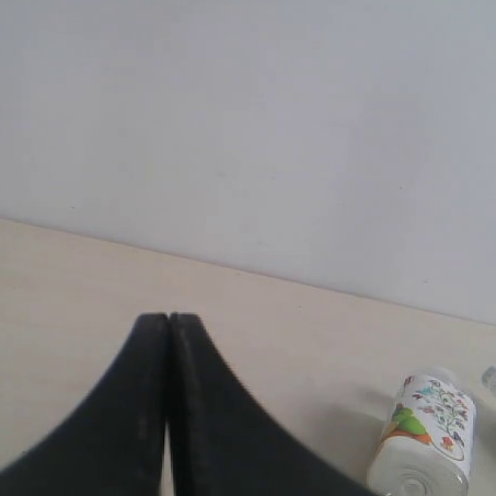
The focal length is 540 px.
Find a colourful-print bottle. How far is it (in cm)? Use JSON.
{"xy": [425, 451], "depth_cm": 38.3}
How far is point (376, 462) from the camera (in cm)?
40.1
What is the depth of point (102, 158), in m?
0.647
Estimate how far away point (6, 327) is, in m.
0.476
